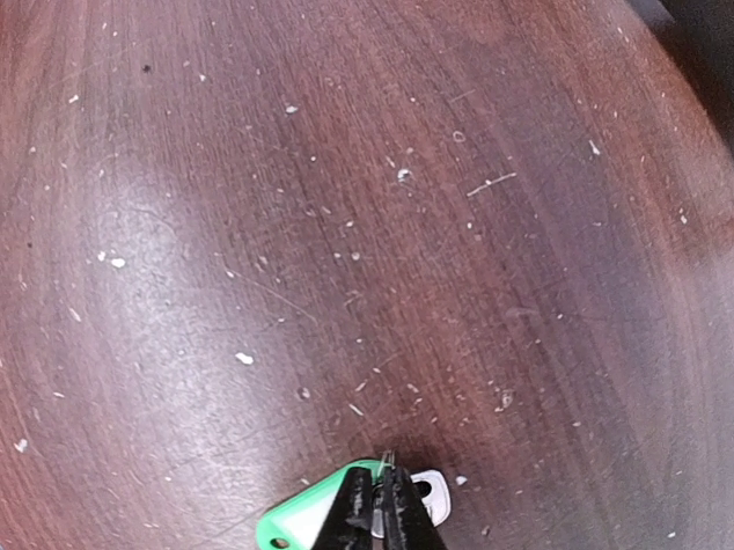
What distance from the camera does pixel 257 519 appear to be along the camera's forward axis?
3.93 inches

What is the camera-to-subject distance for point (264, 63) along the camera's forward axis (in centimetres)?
11.3

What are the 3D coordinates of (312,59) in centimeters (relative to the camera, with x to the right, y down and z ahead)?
(-1.8, -7.0, 11.4)

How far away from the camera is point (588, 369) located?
0.355 ft

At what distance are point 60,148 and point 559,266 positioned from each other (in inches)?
6.90

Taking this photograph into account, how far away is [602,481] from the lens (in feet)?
0.344

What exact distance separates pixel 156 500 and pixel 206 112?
0.124 m

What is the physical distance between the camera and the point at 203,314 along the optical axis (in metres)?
0.105

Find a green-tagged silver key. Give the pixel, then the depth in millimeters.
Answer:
(299,521), 96 millimeters

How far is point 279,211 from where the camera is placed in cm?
10.9

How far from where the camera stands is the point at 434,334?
0.352 feet

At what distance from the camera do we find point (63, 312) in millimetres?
102

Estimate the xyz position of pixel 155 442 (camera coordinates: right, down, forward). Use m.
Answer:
(-0.064, 0.051, 0.100)

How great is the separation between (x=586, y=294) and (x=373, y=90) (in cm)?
9.2

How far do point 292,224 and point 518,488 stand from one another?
105mm
